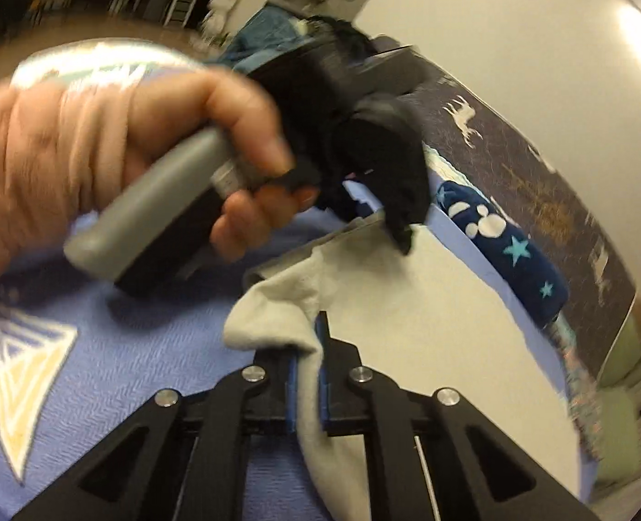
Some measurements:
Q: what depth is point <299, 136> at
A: 4.7 inches
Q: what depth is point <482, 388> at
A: 6.9 inches
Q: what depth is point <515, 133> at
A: 39.5 inches
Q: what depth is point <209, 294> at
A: 5.4 inches
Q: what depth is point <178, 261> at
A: 3.8 inches
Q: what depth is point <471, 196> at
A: 21.2 inches
